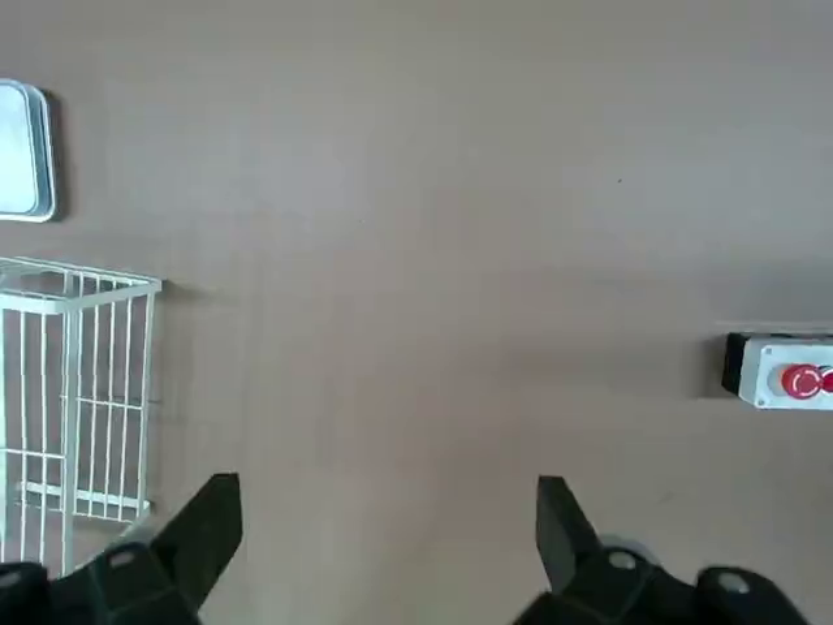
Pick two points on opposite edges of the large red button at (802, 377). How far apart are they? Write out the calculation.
Real span ≈ 3.6 cm
Edge pixels: (802, 365), (802, 399)
Span in the image = 399 - 365 = 34 px
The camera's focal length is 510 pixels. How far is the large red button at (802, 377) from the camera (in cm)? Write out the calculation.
Distance = focal length * real span / span in the image = 510 * 3.6 / 34 = 54.0 cm
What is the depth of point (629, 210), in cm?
57.3
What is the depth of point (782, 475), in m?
0.63
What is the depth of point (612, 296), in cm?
59.2
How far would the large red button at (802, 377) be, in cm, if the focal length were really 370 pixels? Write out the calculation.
Distance = focal length * real span / span in the image = 370 * 3.6 / 34 = 39.2 cm
